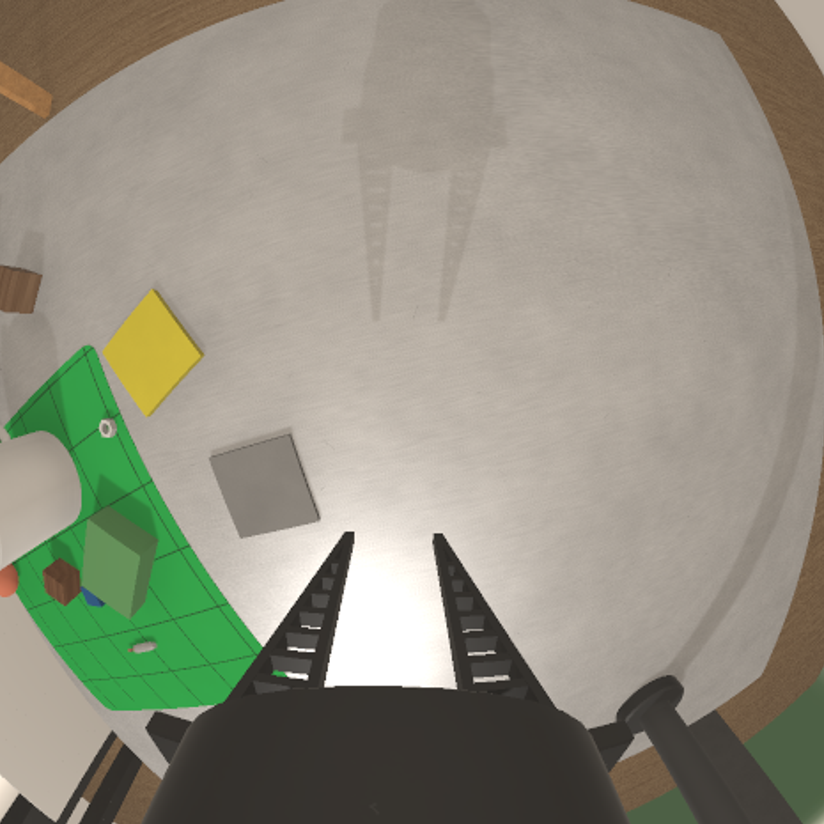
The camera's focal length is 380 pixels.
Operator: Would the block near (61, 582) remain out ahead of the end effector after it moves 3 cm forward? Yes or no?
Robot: yes
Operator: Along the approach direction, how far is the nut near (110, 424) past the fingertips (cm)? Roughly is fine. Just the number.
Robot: 8
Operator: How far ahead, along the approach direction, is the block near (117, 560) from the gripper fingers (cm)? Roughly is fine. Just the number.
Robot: 6
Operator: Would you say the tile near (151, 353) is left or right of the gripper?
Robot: left
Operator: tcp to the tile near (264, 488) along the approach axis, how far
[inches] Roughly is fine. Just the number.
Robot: 3
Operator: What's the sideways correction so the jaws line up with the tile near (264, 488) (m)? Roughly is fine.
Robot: left by 0.08
